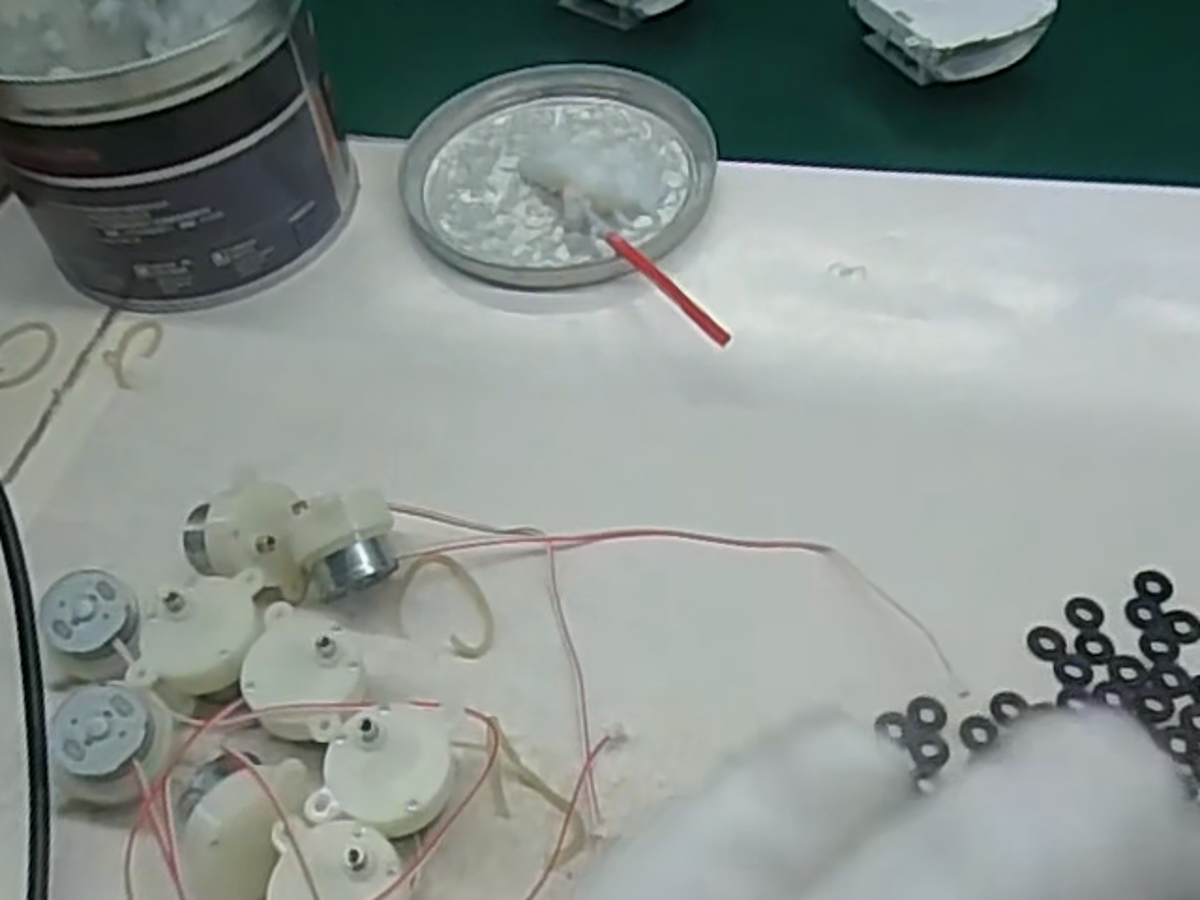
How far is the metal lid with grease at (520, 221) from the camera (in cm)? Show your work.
Edges: (398, 172), (717, 172)
Actual span ≈ 13.5 cm
Span in pixels = 717 − 398 = 319 px
Focal length ≈ 1070 px
Distance = focal length × actual span / span in pixels = 1070 × 13.5 / 319 = 45.3 cm
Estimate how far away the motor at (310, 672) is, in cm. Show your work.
Edges: (288, 603), (288, 740)
Actual span ≈ 3.9 cm
Span in pixels = 740 − 603 = 137 px
Distance = focal length × actual span / span in pixels = 1070 × 3.9 / 137 = 30.5 cm
